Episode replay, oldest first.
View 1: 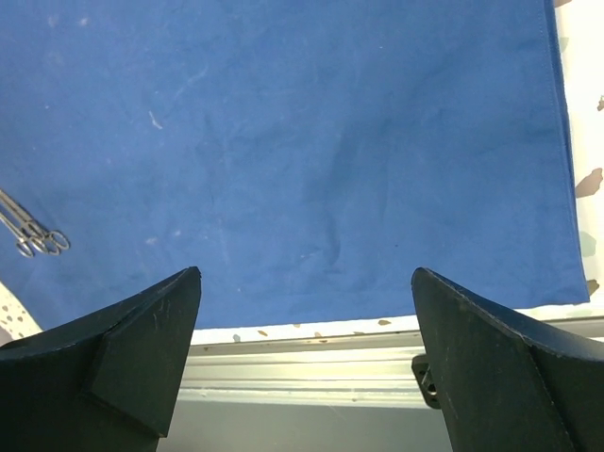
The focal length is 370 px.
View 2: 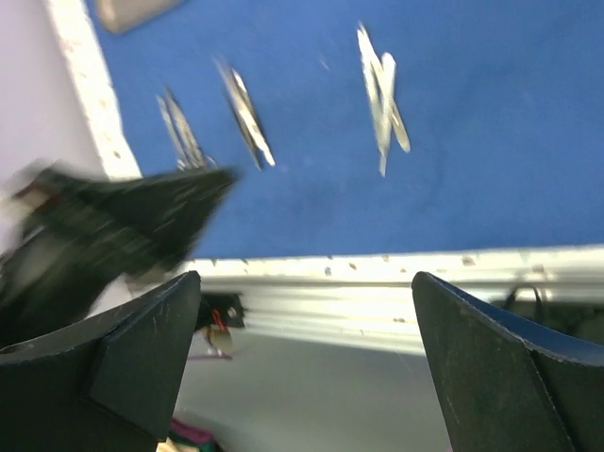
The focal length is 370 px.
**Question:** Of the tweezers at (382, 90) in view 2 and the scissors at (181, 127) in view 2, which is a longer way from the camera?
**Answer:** the scissors

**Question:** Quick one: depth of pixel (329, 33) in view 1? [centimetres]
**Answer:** 23.8 centimetres

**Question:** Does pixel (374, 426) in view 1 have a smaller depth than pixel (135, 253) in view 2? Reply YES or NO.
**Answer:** NO

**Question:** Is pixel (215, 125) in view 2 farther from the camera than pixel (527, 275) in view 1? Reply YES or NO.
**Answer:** YES

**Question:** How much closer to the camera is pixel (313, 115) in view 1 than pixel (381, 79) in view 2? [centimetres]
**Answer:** 12.6 centimetres

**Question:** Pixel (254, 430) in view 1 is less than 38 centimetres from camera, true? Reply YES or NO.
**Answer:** NO

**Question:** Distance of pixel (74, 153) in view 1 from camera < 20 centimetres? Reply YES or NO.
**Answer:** NO

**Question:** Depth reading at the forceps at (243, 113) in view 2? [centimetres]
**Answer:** 51.4 centimetres

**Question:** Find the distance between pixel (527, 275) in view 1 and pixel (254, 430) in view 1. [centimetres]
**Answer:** 45.4 centimetres

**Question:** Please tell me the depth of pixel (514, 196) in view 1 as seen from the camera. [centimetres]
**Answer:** 25.5 centimetres

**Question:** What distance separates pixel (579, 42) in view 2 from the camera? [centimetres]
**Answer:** 29.7 centimetres

